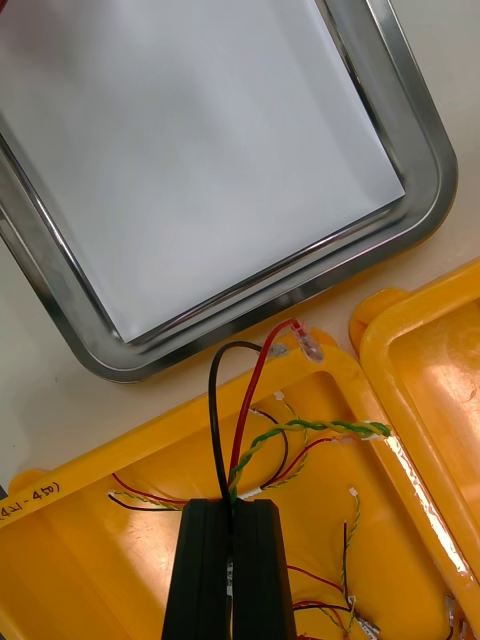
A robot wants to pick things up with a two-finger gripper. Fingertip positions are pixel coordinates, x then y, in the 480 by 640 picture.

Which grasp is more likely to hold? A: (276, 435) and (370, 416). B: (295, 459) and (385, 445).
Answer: A

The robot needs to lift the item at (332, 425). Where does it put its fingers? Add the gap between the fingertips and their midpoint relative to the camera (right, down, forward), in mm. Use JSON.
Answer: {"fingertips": [[277, 431], [367, 414]], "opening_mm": 64, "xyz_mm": [64, 73, 279]}

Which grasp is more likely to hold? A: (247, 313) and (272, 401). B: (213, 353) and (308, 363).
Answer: B

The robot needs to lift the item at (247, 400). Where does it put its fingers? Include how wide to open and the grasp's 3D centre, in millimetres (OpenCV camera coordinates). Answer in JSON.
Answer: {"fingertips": [[228, 376], [275, 390]], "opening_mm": 26, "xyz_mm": [11, 34, 211]}

